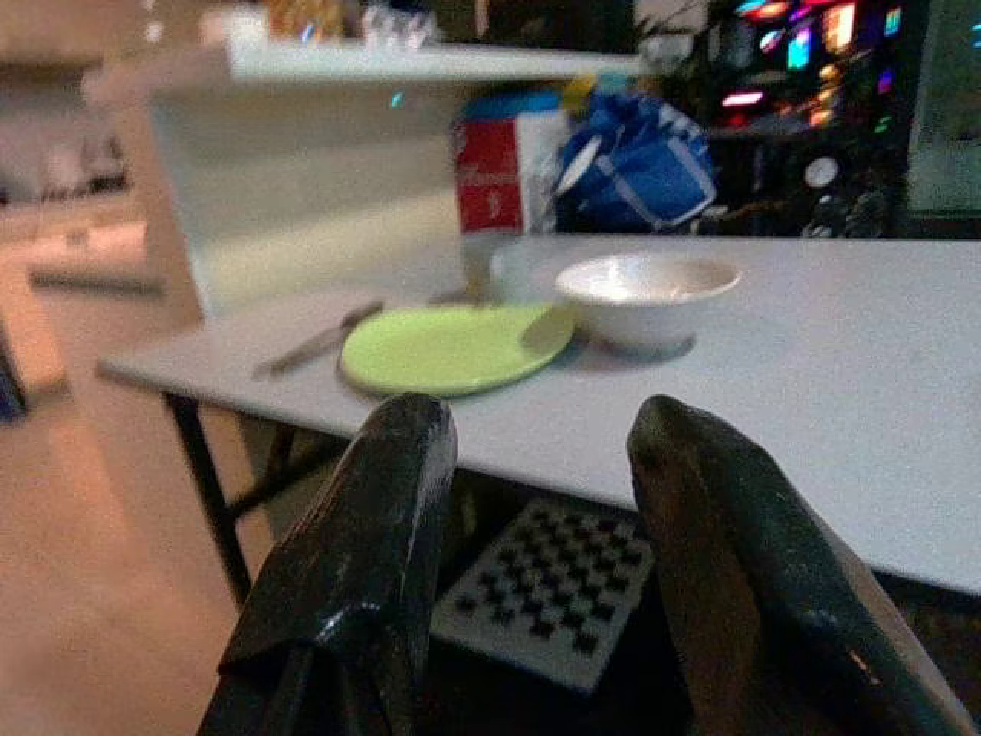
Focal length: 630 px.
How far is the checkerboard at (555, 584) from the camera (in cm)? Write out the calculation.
Physical size: about 24.2 cm
Edges: (479, 556), (634, 614)
Size in pixels = sqrt((634 - 479)^2 + (614 - 556)^2) = 165 px
Distance = focal length * physical size / size in pixels = 630 * 24.2 / 165 = 92.4 cm
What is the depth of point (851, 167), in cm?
107.9
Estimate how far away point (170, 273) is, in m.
0.816
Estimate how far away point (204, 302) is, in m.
0.807
